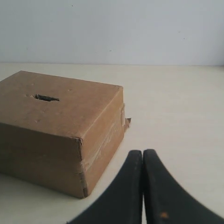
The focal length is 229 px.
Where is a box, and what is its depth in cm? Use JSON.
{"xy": [55, 128], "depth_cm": 26.5}
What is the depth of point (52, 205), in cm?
29.9
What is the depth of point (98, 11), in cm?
61.0
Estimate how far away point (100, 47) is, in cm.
66.4
